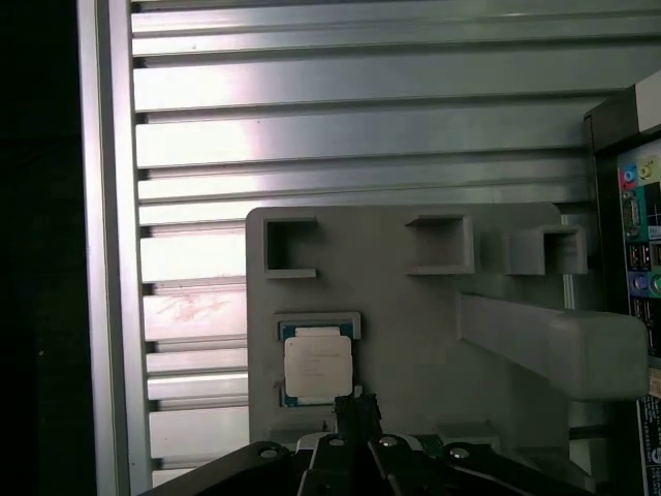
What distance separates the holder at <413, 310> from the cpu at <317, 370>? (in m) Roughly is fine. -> 0.08 metres.
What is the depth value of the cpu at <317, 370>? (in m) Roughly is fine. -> 0.26 metres.
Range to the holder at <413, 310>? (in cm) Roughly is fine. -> 28 centimetres.
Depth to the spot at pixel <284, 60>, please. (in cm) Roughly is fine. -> 29 centimetres.
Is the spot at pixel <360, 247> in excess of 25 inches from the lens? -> Nope.
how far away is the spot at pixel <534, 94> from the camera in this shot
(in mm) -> 288 millimetres.
